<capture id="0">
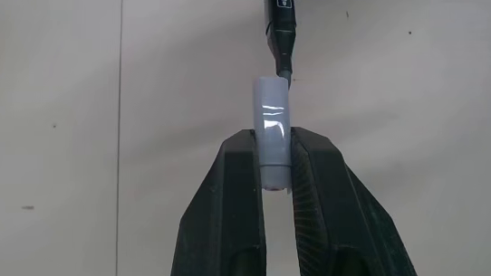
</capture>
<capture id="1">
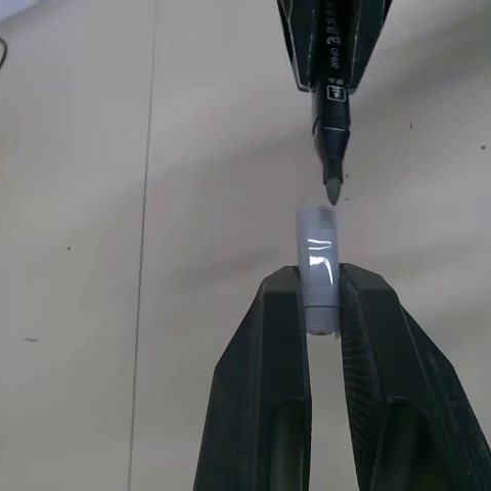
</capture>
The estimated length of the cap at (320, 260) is 0.031 m.
